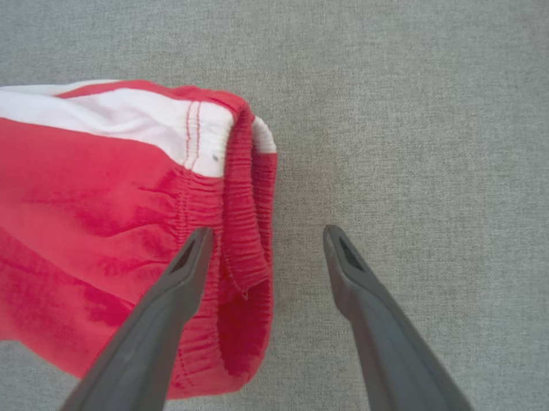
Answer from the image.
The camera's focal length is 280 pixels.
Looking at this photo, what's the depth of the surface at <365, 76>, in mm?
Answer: Depth: 152 mm.
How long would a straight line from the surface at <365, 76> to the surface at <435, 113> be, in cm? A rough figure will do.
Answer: Around 4 cm.
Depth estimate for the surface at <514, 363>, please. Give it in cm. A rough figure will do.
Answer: The depth is 13 cm.
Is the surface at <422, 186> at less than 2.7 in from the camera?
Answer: no
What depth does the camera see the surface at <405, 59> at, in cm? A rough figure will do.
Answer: The surface at <405, 59> sits about 15 cm away.
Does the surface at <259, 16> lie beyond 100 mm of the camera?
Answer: yes
